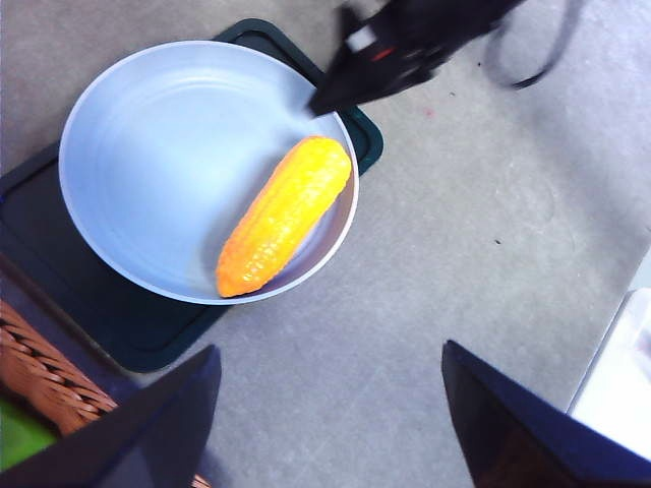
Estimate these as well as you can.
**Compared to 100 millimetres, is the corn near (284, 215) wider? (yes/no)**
No.

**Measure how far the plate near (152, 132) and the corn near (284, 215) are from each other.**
~126 millimetres.

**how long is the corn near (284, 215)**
~136 millimetres.

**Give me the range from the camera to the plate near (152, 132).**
~347 millimetres.

